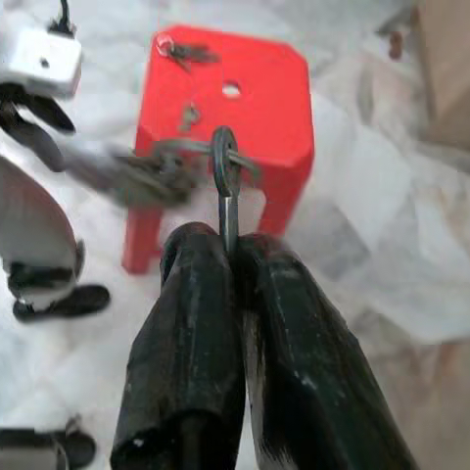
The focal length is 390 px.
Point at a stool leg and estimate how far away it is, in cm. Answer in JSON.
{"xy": [142, 222], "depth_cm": 70.1}
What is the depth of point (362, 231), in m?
1.012
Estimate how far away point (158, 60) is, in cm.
60.7
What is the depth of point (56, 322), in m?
0.813
